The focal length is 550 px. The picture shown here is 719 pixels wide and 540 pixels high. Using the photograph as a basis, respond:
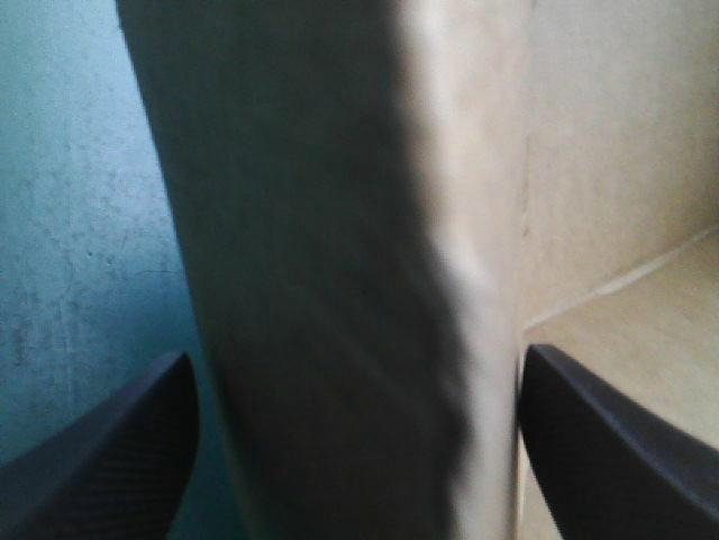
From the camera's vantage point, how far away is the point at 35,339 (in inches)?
10.44

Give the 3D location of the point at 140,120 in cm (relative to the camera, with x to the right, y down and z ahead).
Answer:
(-12.2, -6.9, 31.8)

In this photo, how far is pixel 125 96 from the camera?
0.32 metres

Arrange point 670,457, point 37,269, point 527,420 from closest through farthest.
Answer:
point 670,457, point 527,420, point 37,269

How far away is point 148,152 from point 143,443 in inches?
9.89

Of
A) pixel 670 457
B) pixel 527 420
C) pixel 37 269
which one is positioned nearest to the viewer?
pixel 670 457

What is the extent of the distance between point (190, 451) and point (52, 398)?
0.606 ft

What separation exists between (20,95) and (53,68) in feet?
0.08

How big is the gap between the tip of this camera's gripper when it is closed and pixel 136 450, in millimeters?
47

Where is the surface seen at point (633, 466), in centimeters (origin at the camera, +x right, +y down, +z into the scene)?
(3.8, 3.1, 7.7)

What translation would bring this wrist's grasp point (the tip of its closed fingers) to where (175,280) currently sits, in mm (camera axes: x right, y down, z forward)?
(-98, -11, 179)

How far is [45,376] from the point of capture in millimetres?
262

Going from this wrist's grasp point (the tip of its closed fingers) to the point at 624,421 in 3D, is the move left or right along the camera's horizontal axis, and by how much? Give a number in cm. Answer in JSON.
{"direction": "right", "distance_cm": 3.9}

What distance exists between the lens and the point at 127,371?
277mm

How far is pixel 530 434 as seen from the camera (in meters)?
0.12

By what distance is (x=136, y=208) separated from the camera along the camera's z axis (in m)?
0.30

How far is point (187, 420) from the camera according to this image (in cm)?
11.2

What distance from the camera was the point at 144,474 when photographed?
3.66 inches

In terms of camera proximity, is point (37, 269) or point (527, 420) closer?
point (527, 420)

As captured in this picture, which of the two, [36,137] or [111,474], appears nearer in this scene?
[111,474]

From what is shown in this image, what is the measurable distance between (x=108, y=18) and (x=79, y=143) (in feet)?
0.27

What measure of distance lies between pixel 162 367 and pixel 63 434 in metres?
0.02

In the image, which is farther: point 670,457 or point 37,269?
point 37,269

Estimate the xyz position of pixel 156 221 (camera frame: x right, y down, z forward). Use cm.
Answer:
(-10.8, -1.2, 30.5)

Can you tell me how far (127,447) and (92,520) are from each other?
0.042 ft

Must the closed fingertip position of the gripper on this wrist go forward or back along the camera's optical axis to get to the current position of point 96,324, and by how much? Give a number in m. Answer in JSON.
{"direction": "forward", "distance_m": 0.158}

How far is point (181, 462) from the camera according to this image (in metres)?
0.11
